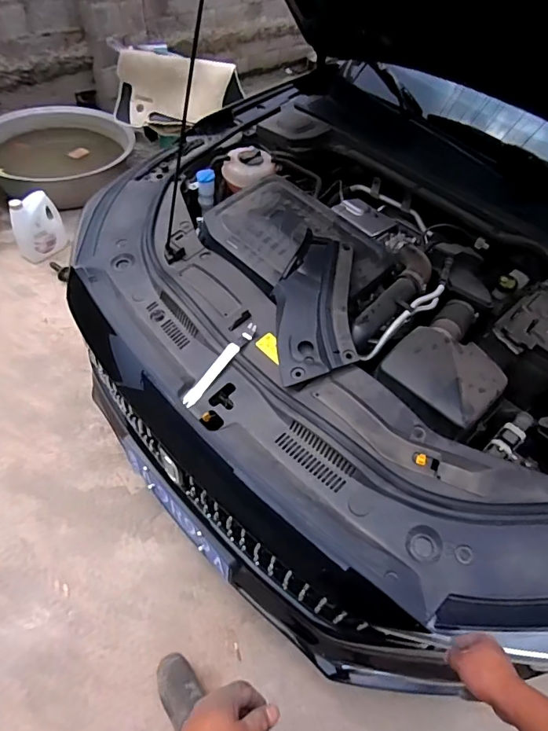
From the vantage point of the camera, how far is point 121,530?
1.53m

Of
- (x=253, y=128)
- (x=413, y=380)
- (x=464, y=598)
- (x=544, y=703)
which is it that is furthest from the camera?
(x=253, y=128)

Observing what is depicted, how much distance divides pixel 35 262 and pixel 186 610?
1.73m

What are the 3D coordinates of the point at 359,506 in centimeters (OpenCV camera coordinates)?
(15.9, 26.3, 86.8)

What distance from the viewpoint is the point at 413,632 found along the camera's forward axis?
0.78 m

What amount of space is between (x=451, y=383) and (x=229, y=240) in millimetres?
663

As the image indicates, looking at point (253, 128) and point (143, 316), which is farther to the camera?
point (253, 128)

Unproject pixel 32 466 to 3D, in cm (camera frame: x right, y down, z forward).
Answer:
(-84.4, 35.3, 162.6)

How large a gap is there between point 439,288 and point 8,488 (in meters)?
1.50

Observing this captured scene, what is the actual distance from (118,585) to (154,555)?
0.13 meters

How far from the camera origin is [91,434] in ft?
5.74

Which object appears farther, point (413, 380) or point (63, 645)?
point (63, 645)

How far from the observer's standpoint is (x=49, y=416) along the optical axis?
69.67 inches

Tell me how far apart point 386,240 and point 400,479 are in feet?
2.31

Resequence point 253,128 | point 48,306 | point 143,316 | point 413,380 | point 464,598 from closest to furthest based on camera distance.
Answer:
point 464,598, point 413,380, point 143,316, point 253,128, point 48,306

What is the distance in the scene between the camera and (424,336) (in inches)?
40.94

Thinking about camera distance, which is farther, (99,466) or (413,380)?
(99,466)

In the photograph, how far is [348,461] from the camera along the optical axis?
2.952ft

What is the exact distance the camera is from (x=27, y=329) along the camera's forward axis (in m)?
2.01

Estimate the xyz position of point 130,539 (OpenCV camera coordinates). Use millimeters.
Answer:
(-467, 567, 1516)

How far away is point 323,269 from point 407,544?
0.63 m

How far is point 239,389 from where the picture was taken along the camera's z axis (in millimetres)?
996

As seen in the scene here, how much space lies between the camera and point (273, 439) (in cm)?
94.2
